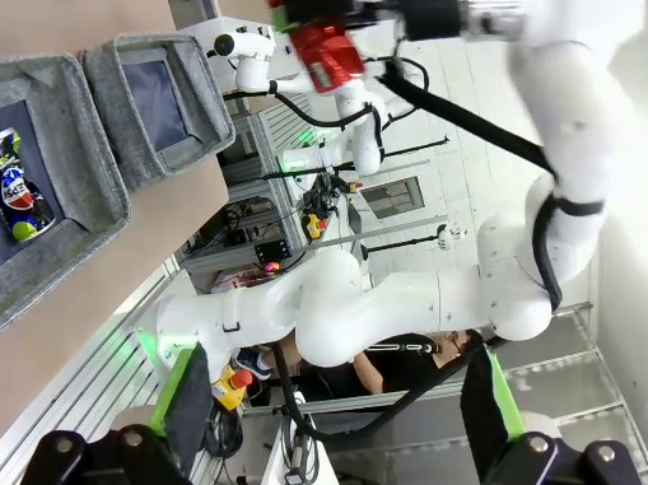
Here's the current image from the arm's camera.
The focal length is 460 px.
What's the z-distance of the dark blue-and-yellow can at pixel (x=9, y=185) from the camera?
a: 53 cm b: 27 cm c: 19 cm d: 38 cm
=> d
What's the z-distance of the spot at pixel (x=40, y=139) from the camera?
a: 171 cm b: 72 cm c: 47 cm d: 111 cm
=> c
What's the z-distance of the dented red drink can at pixel (x=332, y=59) from the camera?
a: 20 cm b: 36 cm
=> b
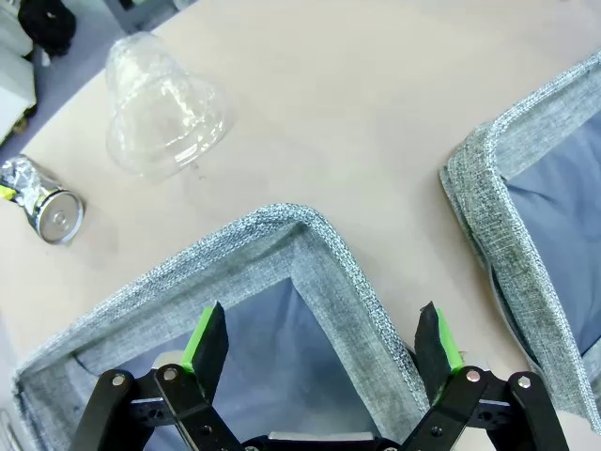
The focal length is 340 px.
What's the z-distance of the crumpled can at pixel (x=42, y=197) from the camera?
a: 24 cm b: 5 cm c: 49 cm d: 11 cm
=> a
What's the z-distance of the spot at pixel (x=45, y=333) from the camera?
a: 27 cm b: 57 cm
=> a
What's the z-distance of the spot at pixel (x=519, y=189) from the camera?
a: 21 cm b: 69 cm c: 38 cm d: 124 cm
=> a
